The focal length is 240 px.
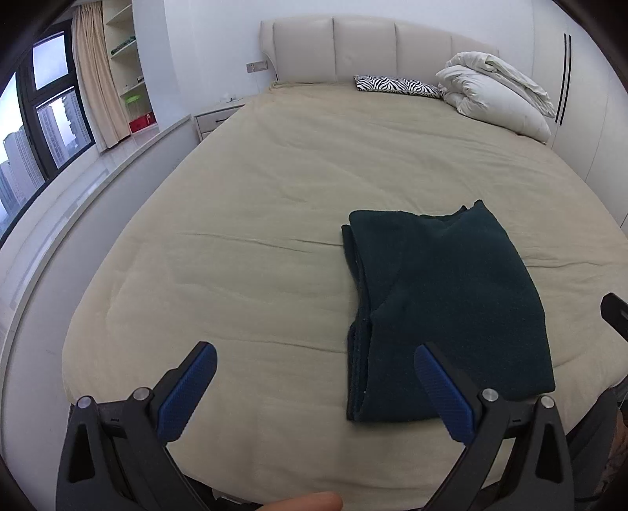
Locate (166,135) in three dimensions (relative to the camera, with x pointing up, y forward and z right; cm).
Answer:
(83.7, 111.8, -91.3)

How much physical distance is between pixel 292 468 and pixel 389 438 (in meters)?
0.076

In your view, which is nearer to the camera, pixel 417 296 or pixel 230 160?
pixel 417 296

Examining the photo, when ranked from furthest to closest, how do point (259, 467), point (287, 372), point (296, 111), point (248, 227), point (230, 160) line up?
point (296, 111)
point (230, 160)
point (248, 227)
point (287, 372)
point (259, 467)

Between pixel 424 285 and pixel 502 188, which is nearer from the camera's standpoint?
pixel 424 285

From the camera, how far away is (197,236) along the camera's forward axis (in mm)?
294

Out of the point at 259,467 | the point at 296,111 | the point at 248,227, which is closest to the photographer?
the point at 259,467

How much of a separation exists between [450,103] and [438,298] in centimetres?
157.0

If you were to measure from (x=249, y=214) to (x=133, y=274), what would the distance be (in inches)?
7.19

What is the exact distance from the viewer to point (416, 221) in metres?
0.268

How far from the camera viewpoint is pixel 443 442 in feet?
0.441

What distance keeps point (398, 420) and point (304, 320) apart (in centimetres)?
12.0

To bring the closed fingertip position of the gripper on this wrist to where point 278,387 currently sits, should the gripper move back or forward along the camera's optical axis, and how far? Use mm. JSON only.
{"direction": "forward", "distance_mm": 46}

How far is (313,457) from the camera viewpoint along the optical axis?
0.455ft

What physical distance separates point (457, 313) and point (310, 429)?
0.154 meters

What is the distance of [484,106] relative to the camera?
30.92 inches

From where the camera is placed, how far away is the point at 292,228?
29.6cm

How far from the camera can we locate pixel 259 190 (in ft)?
1.160

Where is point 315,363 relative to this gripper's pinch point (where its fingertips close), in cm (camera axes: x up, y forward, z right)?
(-4.1, 6.0, 0.1)

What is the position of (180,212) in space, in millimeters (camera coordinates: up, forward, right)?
(93, 333, -211)

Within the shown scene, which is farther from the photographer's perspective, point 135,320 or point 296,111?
point 296,111

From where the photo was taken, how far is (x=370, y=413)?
154 mm

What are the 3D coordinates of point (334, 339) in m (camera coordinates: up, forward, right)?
(-0.059, 0.204, 0.018)

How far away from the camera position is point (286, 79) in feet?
4.516

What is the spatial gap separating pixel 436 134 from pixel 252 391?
0.780 m

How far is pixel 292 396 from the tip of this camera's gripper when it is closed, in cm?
7.8

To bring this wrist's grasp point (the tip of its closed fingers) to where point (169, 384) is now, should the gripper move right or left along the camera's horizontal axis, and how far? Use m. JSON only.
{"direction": "left", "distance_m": 0.051}
